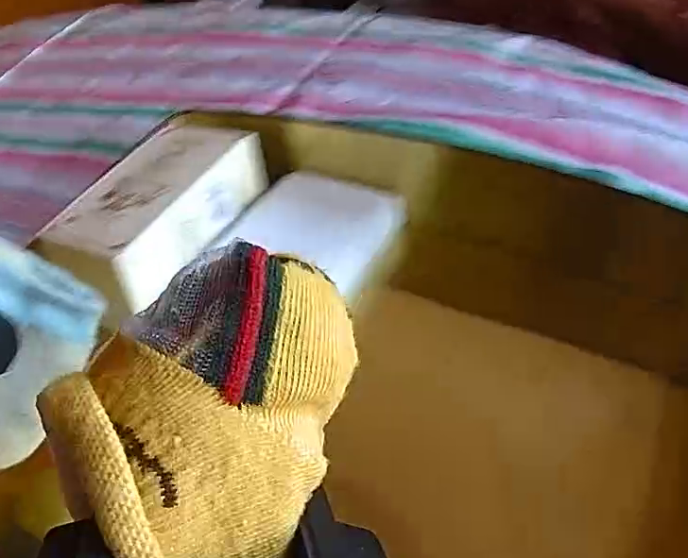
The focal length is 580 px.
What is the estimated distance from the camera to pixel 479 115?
0.330 m

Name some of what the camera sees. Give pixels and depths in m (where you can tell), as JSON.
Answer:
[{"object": "pale sock", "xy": [38, 376]}, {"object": "yellow sock", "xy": [220, 418], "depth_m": 0.091}]

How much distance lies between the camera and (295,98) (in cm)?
36.2

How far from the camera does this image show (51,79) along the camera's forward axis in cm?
44.7

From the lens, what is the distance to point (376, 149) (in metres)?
0.254

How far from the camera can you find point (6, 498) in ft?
0.624

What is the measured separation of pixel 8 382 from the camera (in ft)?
0.468

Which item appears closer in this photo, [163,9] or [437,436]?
[437,436]

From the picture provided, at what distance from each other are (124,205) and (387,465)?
14.4 centimetres

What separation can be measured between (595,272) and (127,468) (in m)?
0.218

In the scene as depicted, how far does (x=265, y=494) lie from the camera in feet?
0.294

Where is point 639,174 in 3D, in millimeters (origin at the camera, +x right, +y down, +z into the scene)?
(167, -59, 290)

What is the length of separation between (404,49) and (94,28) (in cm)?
33.3

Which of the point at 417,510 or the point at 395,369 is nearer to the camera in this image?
the point at 417,510

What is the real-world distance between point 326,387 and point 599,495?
0.138 metres

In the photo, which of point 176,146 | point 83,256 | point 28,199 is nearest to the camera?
point 83,256

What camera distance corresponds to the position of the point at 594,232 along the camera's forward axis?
228mm

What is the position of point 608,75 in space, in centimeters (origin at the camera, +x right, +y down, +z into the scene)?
(19.4, -14.4, 36.7)
